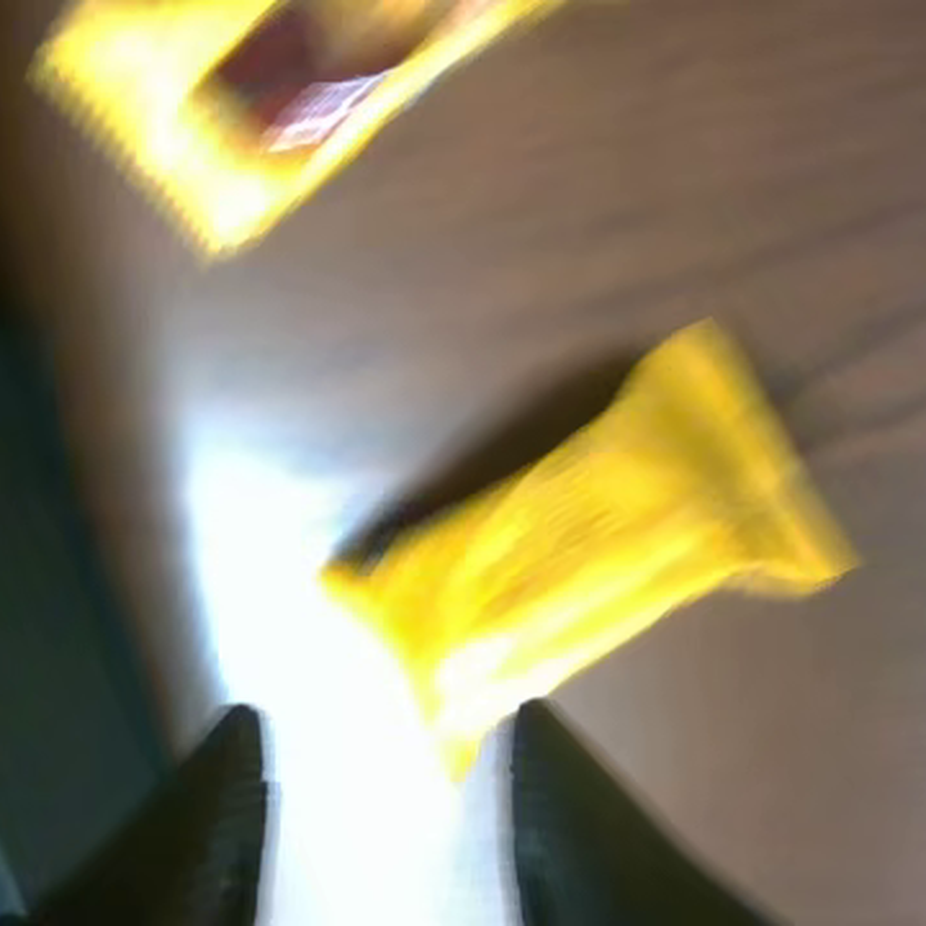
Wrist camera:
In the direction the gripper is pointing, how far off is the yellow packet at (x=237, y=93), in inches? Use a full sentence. For the fingertips to be even with the yellow packet at (x=237, y=93), the arm must advance 4.0 in.
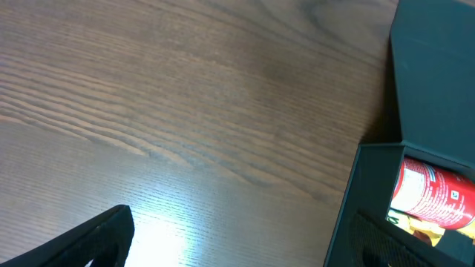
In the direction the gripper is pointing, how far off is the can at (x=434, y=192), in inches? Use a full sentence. For the fingertips to be even with the can at (x=434, y=192), the arm must advance 5.2 in.
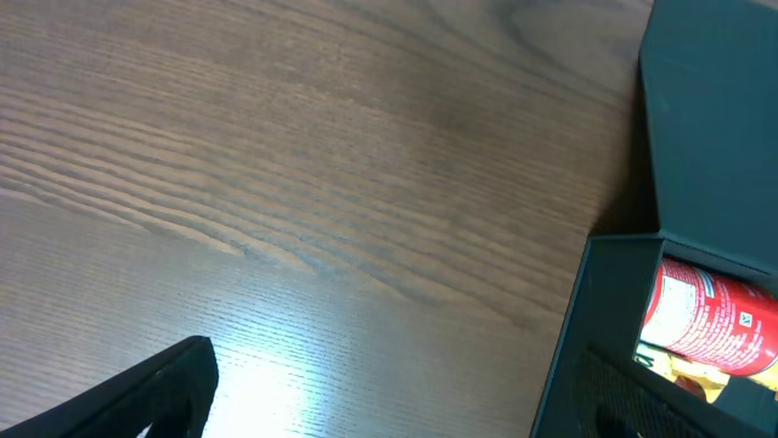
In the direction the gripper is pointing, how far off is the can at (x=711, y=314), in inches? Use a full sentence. For the fingertips to be even with the can at (x=711, y=314), the arm must advance 5.2 in.
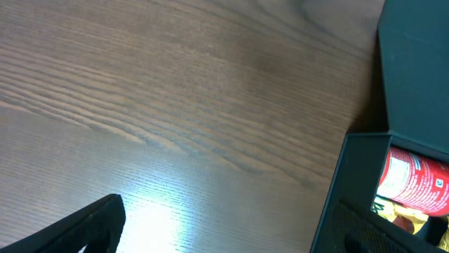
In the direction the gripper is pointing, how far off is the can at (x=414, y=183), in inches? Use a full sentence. For the fingertips to be even with the can at (x=414, y=183), the arm must advance 5.0 in.
